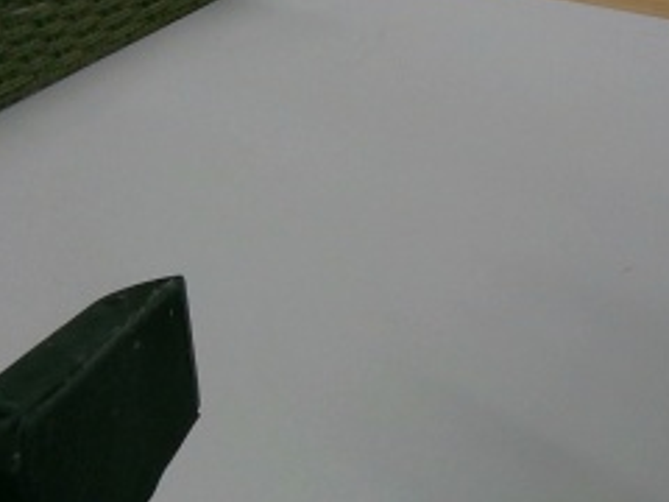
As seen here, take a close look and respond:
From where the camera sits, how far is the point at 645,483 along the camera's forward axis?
17.6 cm

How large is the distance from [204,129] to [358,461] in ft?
0.793

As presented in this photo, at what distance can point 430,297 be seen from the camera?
25.0cm

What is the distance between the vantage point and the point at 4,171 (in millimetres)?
388

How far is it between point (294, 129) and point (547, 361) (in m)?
0.209

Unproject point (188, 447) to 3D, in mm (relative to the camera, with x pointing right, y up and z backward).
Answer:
(-51, -70, -225)

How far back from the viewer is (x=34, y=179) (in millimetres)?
375

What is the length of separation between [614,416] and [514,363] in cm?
4.0

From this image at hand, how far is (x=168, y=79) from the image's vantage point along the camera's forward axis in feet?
1.429

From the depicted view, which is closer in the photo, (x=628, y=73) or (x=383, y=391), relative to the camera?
(x=383, y=391)

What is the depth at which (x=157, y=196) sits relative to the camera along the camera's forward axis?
1.113 ft

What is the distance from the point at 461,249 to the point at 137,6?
1.147 ft

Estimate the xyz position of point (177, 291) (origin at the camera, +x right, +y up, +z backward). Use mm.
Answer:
(-22, -6, -91)

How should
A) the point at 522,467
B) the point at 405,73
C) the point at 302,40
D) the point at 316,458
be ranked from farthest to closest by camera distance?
1. the point at 302,40
2. the point at 405,73
3. the point at 316,458
4. the point at 522,467

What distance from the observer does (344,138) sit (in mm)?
344

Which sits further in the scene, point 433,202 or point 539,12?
point 539,12

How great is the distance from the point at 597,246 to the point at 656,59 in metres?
0.167

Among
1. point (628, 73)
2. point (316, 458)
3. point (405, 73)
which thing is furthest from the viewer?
point (405, 73)

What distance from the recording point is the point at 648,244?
0.244 metres

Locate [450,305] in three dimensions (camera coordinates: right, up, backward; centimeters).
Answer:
(4.8, -2.2, -24.4)

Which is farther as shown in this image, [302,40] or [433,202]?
[302,40]

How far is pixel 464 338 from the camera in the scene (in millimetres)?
231

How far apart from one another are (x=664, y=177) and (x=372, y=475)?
19.4 cm
